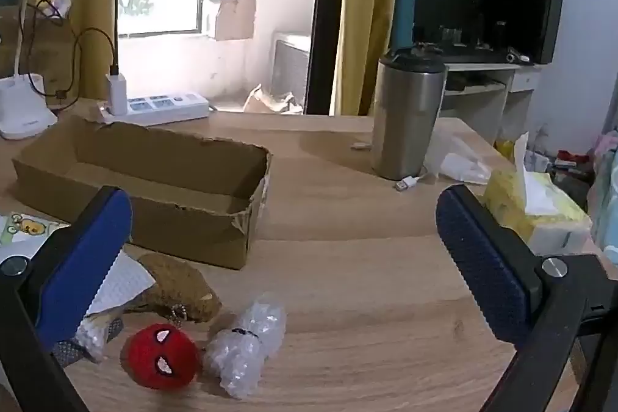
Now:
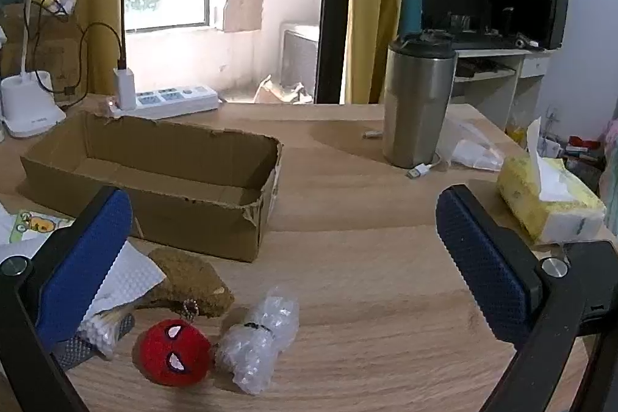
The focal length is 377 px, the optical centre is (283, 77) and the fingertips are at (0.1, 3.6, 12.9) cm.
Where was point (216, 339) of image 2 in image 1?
[204, 344]
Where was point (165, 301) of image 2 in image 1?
[153, 306]
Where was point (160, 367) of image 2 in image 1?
[148, 370]
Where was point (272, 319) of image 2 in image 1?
[259, 325]
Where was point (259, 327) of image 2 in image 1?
[247, 333]
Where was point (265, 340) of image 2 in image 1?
[252, 346]
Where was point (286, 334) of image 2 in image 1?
[273, 340]
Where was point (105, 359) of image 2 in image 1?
[94, 361]
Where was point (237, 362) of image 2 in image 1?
[224, 367]
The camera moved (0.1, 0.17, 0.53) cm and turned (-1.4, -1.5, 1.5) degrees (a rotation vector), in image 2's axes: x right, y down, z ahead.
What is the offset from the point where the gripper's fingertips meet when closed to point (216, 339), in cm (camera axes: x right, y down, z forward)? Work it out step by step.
In image 1: (204, 344)
Lens distortion: too large to triangulate
Estimated depth ≈ 22.1 cm
Right of the camera ≈ -4.8 cm
Down from the camera ≈ 19.0 cm
Offset = (right, down, depth) - fingertips = (-4.8, 19.0, 22.1) - (0.1, 3.6, 12.9) = (-4.9, 15.4, 9.2) cm
Is that point where the fingertips would close? no
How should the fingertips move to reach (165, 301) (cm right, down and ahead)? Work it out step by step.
In image 1: (153, 306)
Lens distortion: too large to triangulate
Estimated depth ≈ 24.7 cm
Right of the camera ≈ -9.3 cm
Down from the camera ≈ 17.6 cm
Offset = (right, down, depth) - fingertips = (-9.3, 17.6, 24.7) - (0.1, 3.6, 12.9) = (-9.4, 14.0, 11.8) cm
Is that point where the fingertips would close? no
